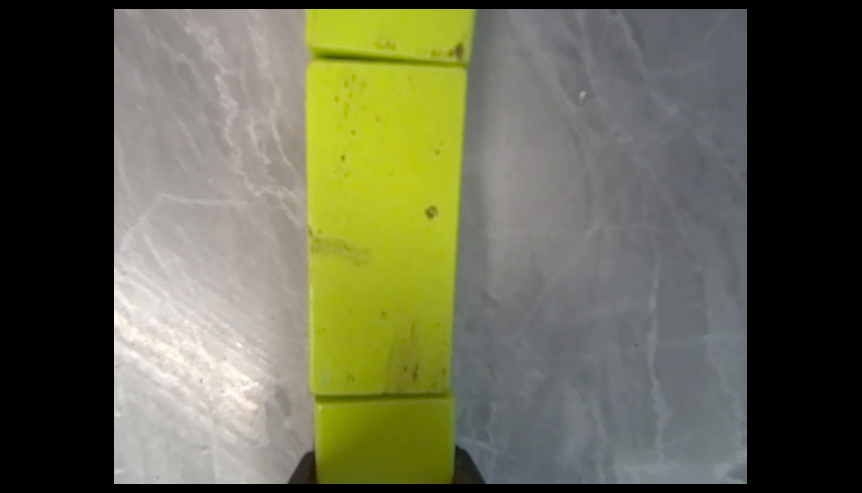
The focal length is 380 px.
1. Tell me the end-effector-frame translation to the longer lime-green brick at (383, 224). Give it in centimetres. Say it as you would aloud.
zero centimetres left, six centimetres up, zero centimetres forward
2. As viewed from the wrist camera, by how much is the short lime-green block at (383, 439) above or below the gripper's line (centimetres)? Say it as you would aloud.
two centimetres up
